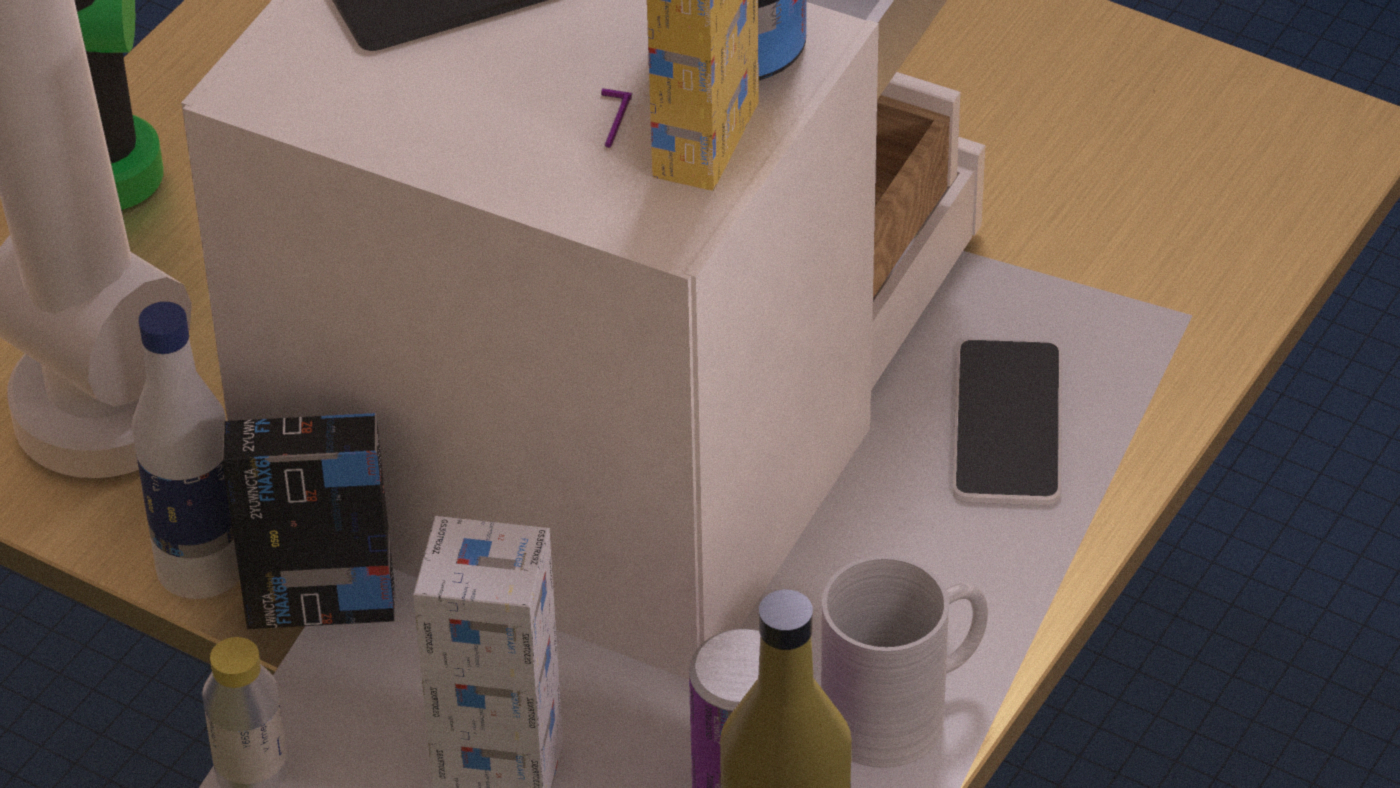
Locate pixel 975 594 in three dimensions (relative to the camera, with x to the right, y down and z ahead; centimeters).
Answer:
(17.3, 12.6, 252.4)

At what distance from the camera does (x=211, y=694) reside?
2480 millimetres

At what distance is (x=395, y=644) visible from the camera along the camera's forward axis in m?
2.62

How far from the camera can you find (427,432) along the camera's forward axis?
2550 mm

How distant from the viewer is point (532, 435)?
2501 mm

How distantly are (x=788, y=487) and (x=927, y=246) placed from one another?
0.25 metres

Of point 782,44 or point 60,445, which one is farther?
point 60,445

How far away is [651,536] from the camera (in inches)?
98.94

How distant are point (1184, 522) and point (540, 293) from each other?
4.012 ft

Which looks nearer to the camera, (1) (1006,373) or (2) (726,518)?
(2) (726,518)

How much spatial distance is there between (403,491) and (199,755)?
0.80m

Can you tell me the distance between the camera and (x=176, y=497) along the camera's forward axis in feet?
8.47

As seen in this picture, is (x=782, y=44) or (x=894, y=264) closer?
(x=782, y=44)

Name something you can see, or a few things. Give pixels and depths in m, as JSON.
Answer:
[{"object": "box", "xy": [309, 520], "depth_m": 2.559}, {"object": "bottle", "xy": [244, 718], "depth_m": 2.477}]

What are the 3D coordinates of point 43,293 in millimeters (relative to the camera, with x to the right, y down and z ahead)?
(-432, -66, 2640)

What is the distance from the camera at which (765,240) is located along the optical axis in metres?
2.43

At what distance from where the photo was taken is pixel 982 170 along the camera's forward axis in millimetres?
2836

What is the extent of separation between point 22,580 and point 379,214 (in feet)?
3.77
